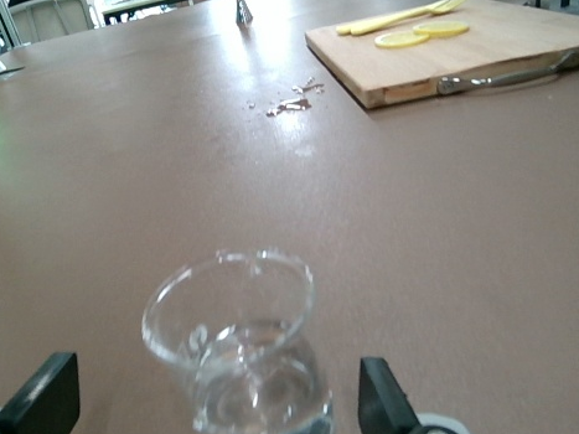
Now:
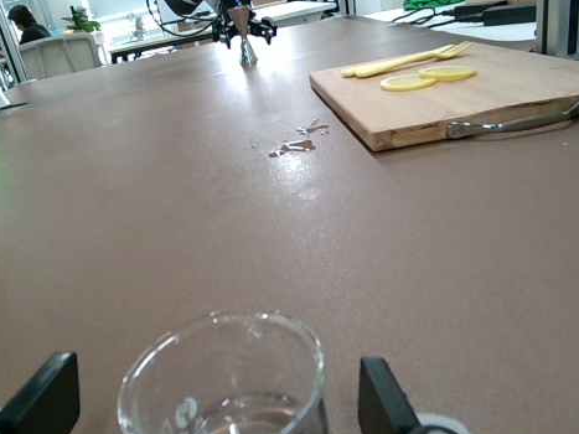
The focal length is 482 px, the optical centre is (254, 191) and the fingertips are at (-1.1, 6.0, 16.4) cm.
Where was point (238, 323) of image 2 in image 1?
[241, 261]
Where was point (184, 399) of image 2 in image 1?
[196, 326]
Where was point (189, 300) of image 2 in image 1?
[195, 249]
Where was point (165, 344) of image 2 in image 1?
[180, 278]
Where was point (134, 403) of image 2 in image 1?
[156, 323]
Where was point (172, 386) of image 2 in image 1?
[187, 315]
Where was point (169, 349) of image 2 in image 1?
[183, 283]
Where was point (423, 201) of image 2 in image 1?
[412, 155]
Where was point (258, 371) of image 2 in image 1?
[260, 302]
